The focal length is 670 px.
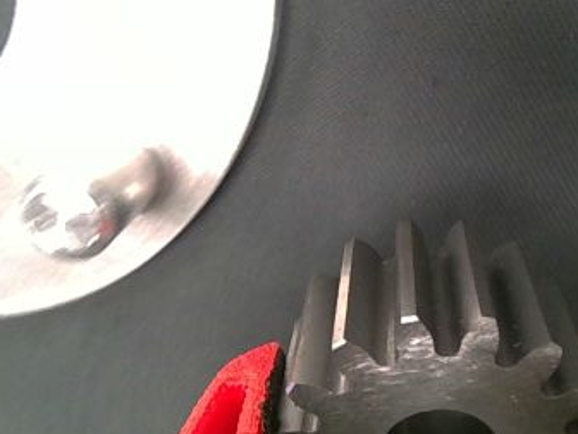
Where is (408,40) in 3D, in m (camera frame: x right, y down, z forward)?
(0.020, -0.030, 0.110)

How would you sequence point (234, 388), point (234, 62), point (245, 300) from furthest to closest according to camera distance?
1. point (245, 300)
2. point (234, 62)
3. point (234, 388)

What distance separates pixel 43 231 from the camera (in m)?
0.099

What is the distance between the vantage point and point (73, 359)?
14.5cm

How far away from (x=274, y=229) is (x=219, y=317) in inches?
0.90

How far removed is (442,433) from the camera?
0.088 meters

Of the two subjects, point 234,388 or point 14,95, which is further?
point 14,95

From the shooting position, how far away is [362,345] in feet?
0.250

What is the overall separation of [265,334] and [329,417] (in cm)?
5.7

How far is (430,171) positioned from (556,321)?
0.042 metres

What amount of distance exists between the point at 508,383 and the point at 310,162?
0.058 meters

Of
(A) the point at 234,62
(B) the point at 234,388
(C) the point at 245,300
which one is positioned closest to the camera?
(B) the point at 234,388

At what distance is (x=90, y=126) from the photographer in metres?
0.117

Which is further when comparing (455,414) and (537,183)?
(537,183)

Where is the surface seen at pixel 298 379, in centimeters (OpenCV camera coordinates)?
(0.1, 1.9, 7.9)

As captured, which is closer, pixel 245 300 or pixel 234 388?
pixel 234 388

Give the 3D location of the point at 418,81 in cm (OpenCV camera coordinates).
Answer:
(2.2, -2.3, 11.3)

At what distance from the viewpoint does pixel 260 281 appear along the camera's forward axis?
13.2 cm

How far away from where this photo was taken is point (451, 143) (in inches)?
4.55

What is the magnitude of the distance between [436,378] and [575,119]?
0.196ft

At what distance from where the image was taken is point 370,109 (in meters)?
0.116

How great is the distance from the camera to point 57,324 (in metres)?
0.142
